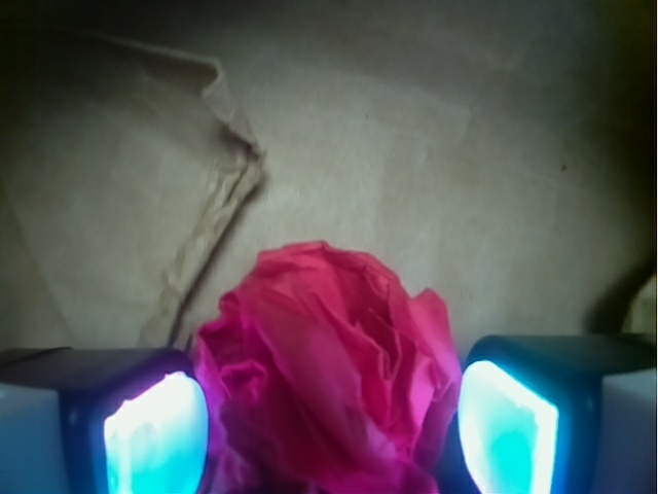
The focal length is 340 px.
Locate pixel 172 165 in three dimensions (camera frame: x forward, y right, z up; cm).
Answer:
(7.3, -3.0, 1.9)

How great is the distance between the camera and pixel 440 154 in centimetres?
8.6

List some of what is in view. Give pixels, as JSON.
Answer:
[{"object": "red paper", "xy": [324, 361]}]

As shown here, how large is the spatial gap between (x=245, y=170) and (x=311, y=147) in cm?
1.7

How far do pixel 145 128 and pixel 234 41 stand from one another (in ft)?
0.098

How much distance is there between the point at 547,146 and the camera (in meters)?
0.089

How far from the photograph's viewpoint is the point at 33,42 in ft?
0.233

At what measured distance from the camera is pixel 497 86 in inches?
3.33

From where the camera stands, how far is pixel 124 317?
0.069 metres

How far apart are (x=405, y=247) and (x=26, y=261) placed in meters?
0.085

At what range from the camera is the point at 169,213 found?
72 millimetres

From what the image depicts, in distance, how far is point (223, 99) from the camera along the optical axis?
0.242ft

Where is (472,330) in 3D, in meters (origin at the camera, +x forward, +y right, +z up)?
(0.082, 0.039, -0.019)

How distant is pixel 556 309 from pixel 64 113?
0.424 ft

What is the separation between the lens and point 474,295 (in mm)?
83
